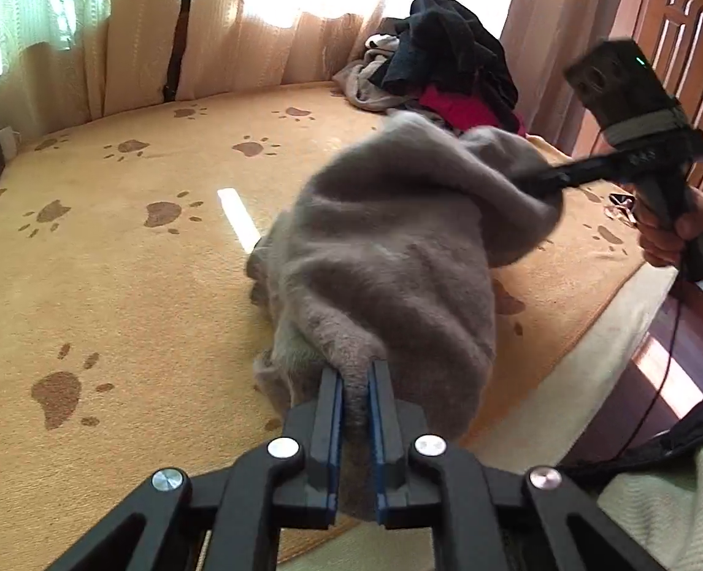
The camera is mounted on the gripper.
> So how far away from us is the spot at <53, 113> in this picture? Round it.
About 42 cm.
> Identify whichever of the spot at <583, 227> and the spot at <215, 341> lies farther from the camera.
The spot at <583, 227>.
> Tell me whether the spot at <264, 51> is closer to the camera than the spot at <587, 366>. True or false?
False.
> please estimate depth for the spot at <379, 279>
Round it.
About 13 cm.
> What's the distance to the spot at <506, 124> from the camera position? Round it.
About 55 cm.
